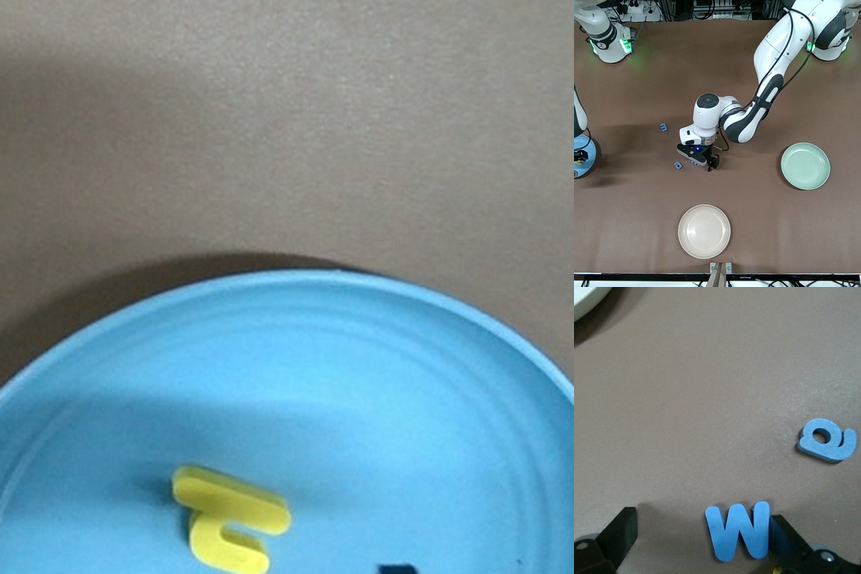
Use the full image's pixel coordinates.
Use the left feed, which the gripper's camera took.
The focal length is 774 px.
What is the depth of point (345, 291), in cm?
18.2
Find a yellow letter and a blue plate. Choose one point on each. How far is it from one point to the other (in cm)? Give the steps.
Yellow letter: pixel (228, 519), depth ≈ 20.2 cm
Blue plate: pixel (455, 421), depth ≈ 21.0 cm
Offset in the image plane ≈ 6.7 cm
Depth offset = 21.0 − 20.2 = 0.8 cm
Distance = √(offset in the image plane² + depth offset²) = √(6.7² + 0.8²) = 6.7 cm
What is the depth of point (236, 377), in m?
0.200
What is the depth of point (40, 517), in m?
0.202
